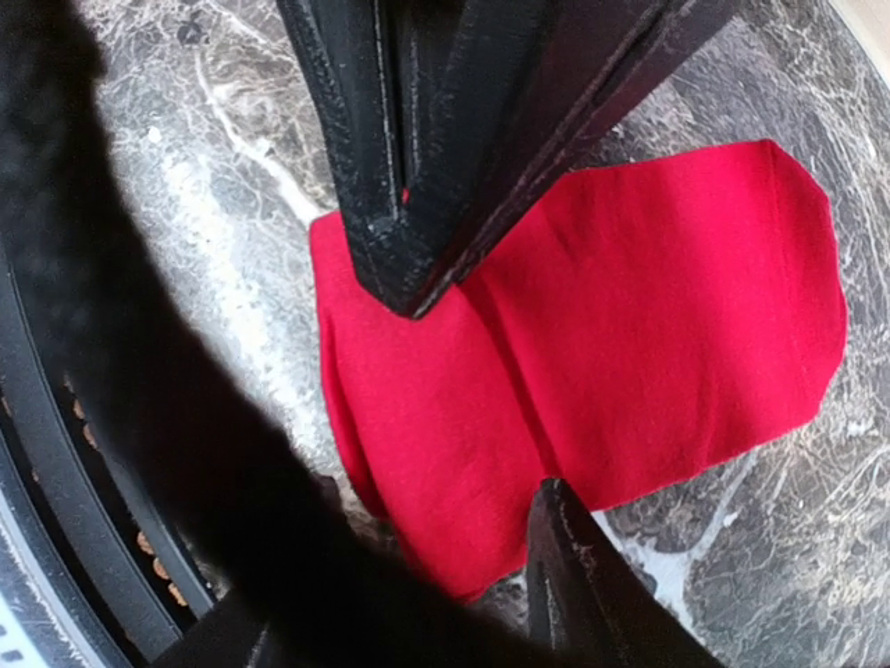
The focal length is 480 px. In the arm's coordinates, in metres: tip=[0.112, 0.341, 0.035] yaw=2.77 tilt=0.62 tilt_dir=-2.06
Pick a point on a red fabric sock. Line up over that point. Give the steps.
Red fabric sock: at (650, 330)
Going straight down, the gripper lands at: (433, 488)
Offset right in the picture ≈ 0.051 m
Offset up in the picture ≈ 0.031 m
Picture right, in the arm's axes = (cos(yaw), sin(yaw)) = (cos(2.77), sin(2.77)) = (-0.932, 0.363)
Picture up, in the arm's axes = (-sin(yaw), cos(yaw)) = (-0.363, -0.932)
Move = offset right * picture right + offset up * picture up = 0.051 * (-0.932, 0.363) + 0.031 * (-0.363, -0.932) = (-0.059, -0.010) m
New position = tip + move = (0.112, 0.341) + (-0.059, -0.010) = (0.053, 0.331) m
Distance to move = sqrt((-0.059)^2 + (-0.010)^2) = 0.060 m
Already lined up (within 0.02 m)? 0.060 >= 0.02, so no
